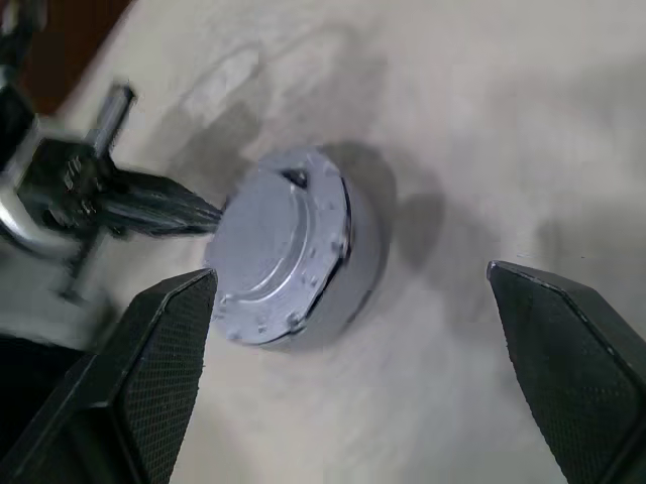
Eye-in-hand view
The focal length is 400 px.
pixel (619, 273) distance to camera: 12.2 centimetres
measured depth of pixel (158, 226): 19.6 centimetres
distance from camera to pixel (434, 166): 17.4 centimetres
